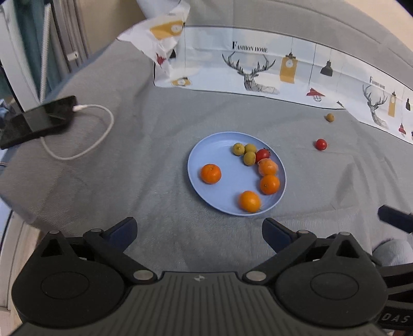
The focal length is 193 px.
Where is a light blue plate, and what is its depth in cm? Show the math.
Location: (196, 165)
Endpoints: (189, 155), (284, 191)
Size in the image = √((284 − 189)² + (191 − 155)²) = 102 px
True size ≈ 19.5 cm
Distance = focal length × true size ÷ size in the image = 193 × 19.5 ÷ 102 = 36.9 cm
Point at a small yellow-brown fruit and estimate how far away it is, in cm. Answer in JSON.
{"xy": [330, 118], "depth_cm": 49.5}
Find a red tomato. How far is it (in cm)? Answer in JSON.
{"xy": [262, 154], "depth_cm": 38.2}
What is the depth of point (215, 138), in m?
0.41
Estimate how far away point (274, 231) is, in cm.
12.1
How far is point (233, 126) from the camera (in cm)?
46.0
